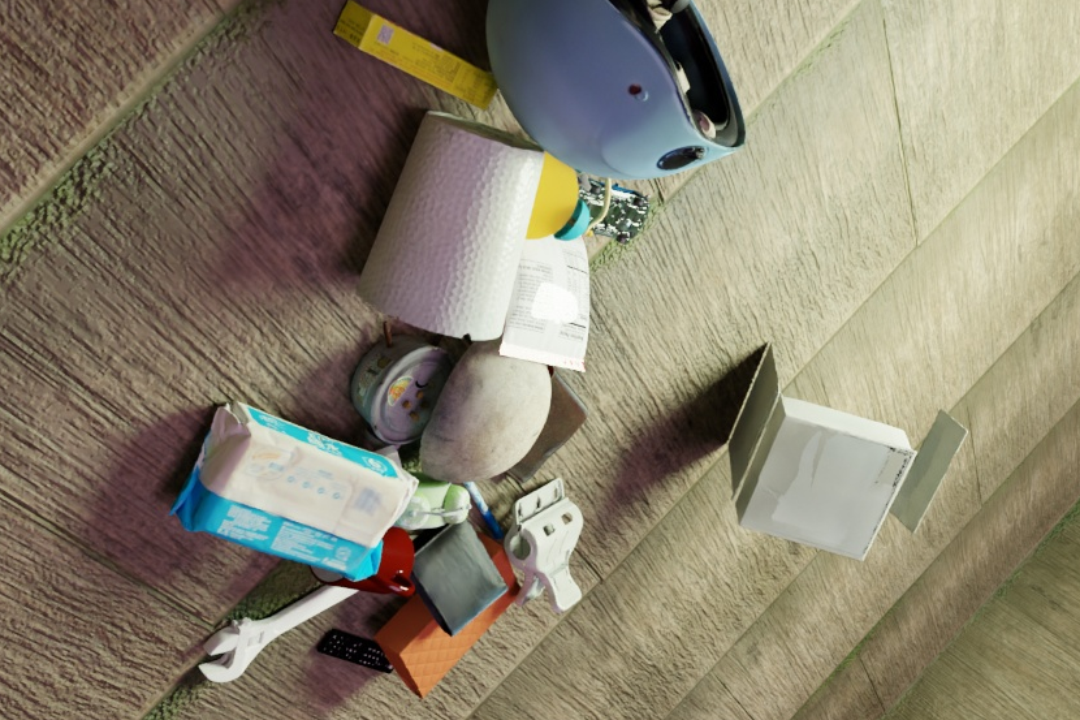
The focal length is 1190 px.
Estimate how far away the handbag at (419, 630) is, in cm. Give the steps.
Edges: (505, 554), (394, 670)
Real size across the view ~ 18.5 cm
Apparent size = sqrt((505 - 394)**2 + (670 - 554)**2) = 161 px
Depth = focal length * real size / apparent size = 1190 * 18.5 / 161 = 136.7 cm
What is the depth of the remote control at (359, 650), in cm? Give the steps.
Edges: (316, 645), (393, 669)
Real size across the view ~ 9.2 cm
Apparent size = sqrt((393 - 316)**2 + (669 - 645)**2) = 81 px
Depth = focal length * real size / apparent size = 1190 * 9.2 / 81 = 135.2 cm
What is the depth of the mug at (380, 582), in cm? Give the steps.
Edges: (311, 569), (413, 569)
Real size across the view ~ 10.2 cm
Apparent size = 413 - 311 = 102 px
Depth = focal length * real size / apparent size = 1190 * 10.2 / 102 = 119.0 cm
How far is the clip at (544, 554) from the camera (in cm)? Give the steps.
Edges: (560, 478), (555, 612)
Real size across the view ~ 15.6 cm
Apparent size = sqrt((560 - 555)**2 + (612 - 478)**2) = 134 px
Depth = focal length * real size / apparent size = 1190 * 15.6 / 134 = 138.5 cm
